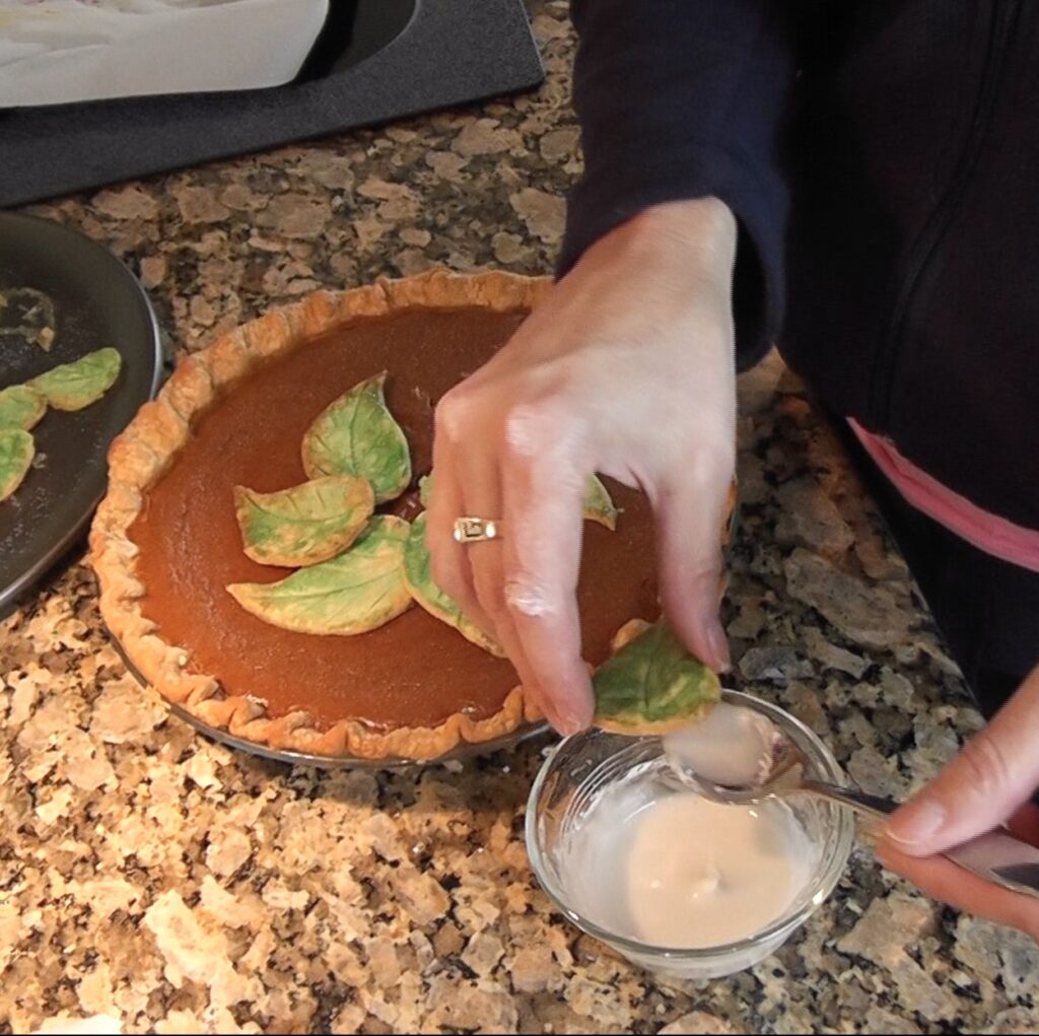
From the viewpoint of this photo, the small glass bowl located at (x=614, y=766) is 62.8 cm away.
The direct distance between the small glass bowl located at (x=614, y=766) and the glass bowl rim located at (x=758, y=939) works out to 8.7 cm.
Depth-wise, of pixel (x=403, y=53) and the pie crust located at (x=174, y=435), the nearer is the pie crust located at (x=174, y=435).
